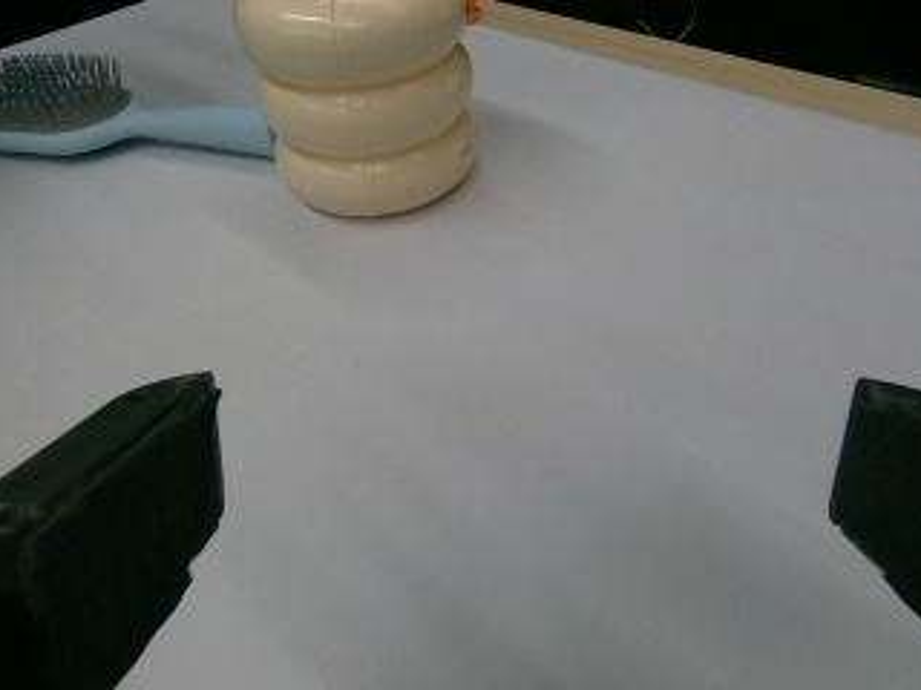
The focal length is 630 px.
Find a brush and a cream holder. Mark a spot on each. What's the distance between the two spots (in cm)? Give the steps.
Brush: pixel (44, 104), depth ~ 37.9 cm
Cream holder: pixel (364, 64), depth ~ 24.9 cm
Difference in the image plane ~ 21.9 cm
Depth difference = 37.9 - 24.9 = 13.0 cm
Distance = sqrt(difference in the image plane**2 + depth difference**2) = sqrt(21.9**2 + 13.0**2) = 25.5 cm
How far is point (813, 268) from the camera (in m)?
0.260
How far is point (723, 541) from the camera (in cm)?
18.3
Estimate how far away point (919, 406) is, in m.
0.069
